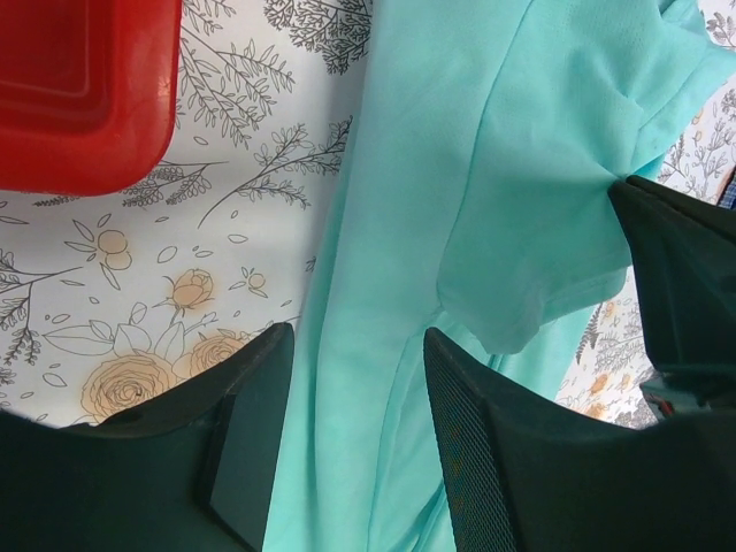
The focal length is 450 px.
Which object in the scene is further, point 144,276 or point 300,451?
point 300,451

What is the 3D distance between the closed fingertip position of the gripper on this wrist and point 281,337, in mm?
29

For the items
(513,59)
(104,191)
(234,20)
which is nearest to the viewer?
(104,191)

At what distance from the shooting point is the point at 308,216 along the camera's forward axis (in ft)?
0.714

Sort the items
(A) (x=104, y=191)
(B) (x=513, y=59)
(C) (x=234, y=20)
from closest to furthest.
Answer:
1. (A) (x=104, y=191)
2. (C) (x=234, y=20)
3. (B) (x=513, y=59)

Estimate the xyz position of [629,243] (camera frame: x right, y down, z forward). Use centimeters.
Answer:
(11.7, -1.6, 19.3)

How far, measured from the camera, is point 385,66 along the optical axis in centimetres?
18.9

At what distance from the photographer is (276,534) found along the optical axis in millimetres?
269

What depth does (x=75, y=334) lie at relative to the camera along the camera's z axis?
0.611 feet

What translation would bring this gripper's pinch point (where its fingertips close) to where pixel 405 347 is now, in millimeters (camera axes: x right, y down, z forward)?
(27, 20, 102)

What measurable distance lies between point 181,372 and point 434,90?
0.174 metres

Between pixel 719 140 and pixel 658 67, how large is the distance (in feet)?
0.508

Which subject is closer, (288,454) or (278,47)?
(278,47)

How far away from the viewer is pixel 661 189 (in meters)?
0.176

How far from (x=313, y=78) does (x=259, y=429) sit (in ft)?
0.503

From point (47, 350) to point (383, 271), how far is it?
150mm

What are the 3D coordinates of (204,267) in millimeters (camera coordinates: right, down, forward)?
(-70, -6, 202)

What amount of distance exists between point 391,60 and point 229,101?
0.070 metres

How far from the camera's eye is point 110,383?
0.201m

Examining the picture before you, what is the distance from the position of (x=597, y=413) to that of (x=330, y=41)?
1.350 ft

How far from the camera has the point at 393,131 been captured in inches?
7.87

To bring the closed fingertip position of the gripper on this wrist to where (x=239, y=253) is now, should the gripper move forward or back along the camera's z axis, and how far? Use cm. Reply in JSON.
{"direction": "forward", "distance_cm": 5.8}

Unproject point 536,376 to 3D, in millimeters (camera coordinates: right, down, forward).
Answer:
(125, 68, 318)

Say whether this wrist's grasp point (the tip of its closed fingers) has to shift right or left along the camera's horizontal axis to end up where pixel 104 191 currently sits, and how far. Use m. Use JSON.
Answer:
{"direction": "left", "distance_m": 0.059}

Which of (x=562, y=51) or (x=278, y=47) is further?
(x=562, y=51)

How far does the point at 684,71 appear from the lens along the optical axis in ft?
0.889

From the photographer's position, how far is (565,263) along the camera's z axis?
0.709ft
